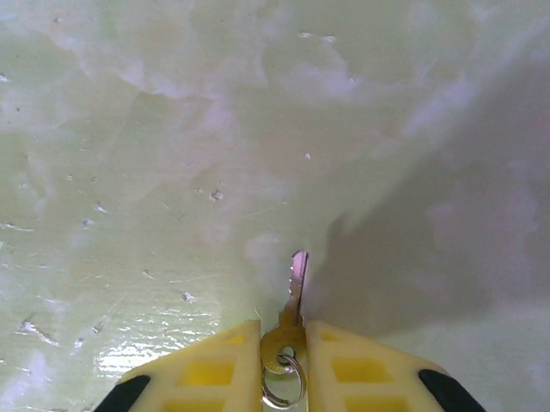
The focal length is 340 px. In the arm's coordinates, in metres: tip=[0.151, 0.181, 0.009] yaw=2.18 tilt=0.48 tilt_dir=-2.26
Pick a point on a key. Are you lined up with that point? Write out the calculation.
Key: pixel (289, 334)
Going straight down, the gripper lands at: (284, 335)
Error right in the picture: about 0.001 m
Error up in the picture: about 0.000 m
Picture right, in the arm's axes = (cos(yaw), sin(yaw)) = (cos(2.18), sin(2.18)) = (-0.572, 0.820)
Picture up, in the arm's axes = (-sin(yaw), cos(yaw)) = (-0.820, -0.572)
Move = error right * picture right + error up * picture up = 0.001 * (-0.572, 0.820) + 0.000 * (-0.820, -0.572) = (-0.001, 0.001) m
New position = tip + move = (0.151, 0.181) + (-0.001, 0.001) = (0.150, 0.182) m
Distance to move = sqrt((-0.001)^2 + 0.001^2) = 0.001 m
Lined up (within 0.02 m)? 0.001 < 0.02, so yes
